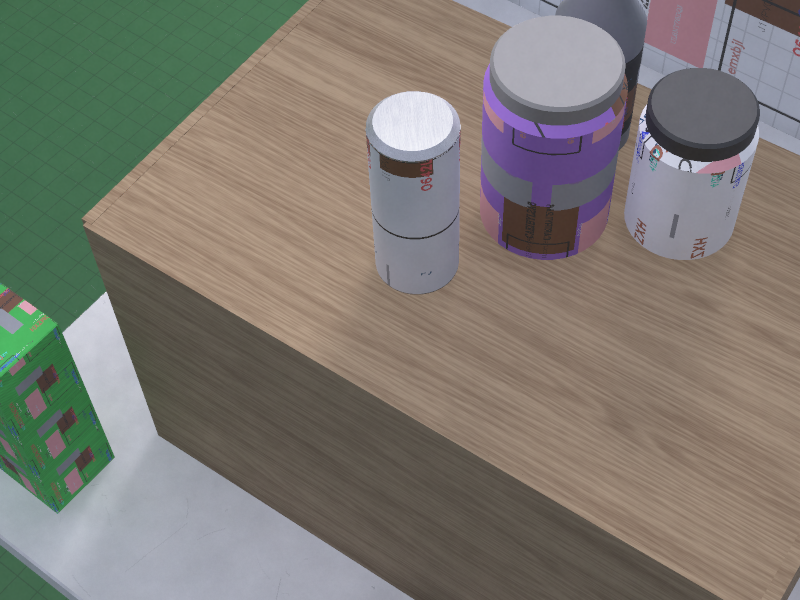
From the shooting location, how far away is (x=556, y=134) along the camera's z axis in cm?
75.3

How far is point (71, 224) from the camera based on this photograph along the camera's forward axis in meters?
2.28

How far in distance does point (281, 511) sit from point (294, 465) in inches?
4.16

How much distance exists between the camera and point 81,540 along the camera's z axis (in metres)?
1.06

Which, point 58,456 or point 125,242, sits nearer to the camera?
point 125,242

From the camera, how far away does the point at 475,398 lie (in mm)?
796

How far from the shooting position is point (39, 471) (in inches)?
39.99

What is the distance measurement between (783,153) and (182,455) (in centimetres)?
53.0

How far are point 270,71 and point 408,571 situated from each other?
14.86 inches

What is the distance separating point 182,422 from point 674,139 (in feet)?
1.55

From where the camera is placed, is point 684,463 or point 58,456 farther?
point 58,456

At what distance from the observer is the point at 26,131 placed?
2.40m

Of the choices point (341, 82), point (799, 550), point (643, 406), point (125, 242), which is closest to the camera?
point (799, 550)

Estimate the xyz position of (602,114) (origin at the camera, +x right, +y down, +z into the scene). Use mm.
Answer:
(115, -105, 757)

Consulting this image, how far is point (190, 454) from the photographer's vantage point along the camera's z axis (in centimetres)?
109.5

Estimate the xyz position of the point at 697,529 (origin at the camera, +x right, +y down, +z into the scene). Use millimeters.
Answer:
(165, 128, 743)

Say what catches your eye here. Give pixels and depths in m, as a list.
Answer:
- jar (691, 163): 0.775 m

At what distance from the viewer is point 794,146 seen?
1.27 metres
